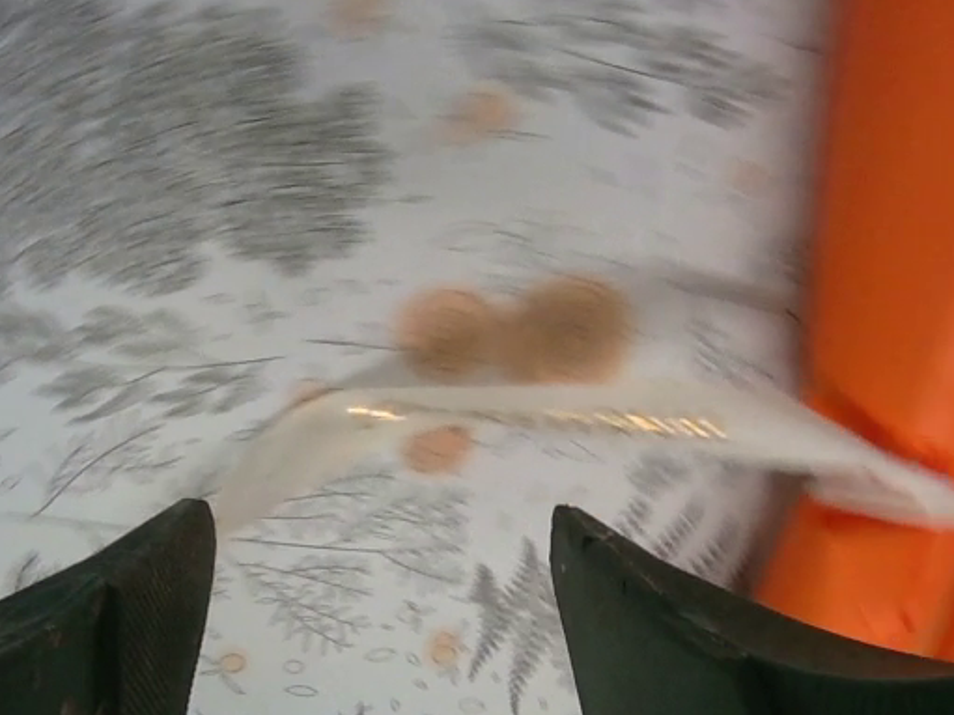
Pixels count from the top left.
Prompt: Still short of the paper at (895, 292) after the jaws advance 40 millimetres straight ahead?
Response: yes

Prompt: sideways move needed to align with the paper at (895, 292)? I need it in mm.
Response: Compared with the fingertips, the paper at (895, 292) sits off to the side by 147 millimetres right.

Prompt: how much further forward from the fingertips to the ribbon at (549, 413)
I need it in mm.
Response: The forward offset of the ribbon at (549, 413) from the gripper's fingertips along the tool axis is 86 millimetres.

